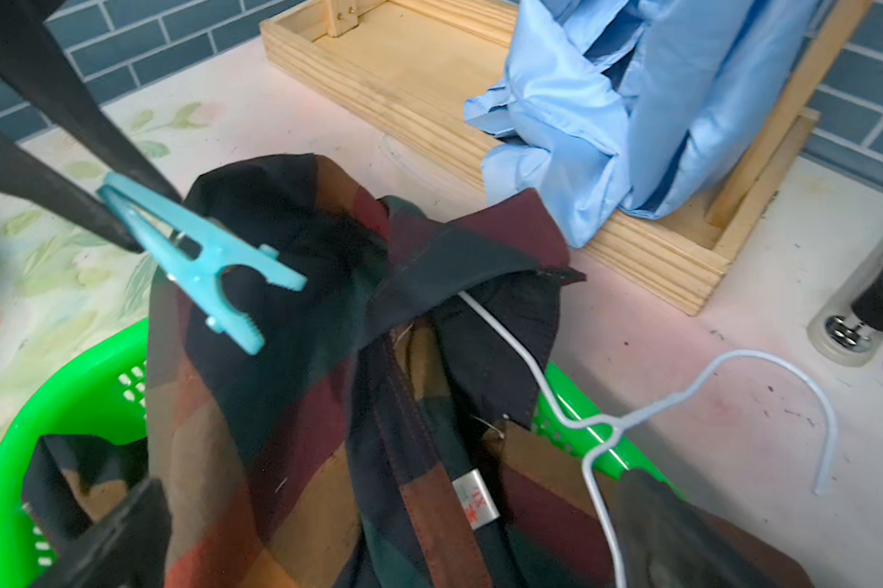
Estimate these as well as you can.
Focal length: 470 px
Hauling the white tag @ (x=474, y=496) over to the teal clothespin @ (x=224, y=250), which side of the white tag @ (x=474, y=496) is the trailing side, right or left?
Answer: Right.
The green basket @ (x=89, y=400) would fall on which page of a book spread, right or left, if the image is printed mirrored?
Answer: Right.
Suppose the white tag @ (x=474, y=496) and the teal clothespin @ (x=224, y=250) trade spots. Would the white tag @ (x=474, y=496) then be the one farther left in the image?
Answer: Yes.
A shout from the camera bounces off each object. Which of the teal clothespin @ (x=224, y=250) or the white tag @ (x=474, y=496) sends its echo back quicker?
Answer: The teal clothespin.
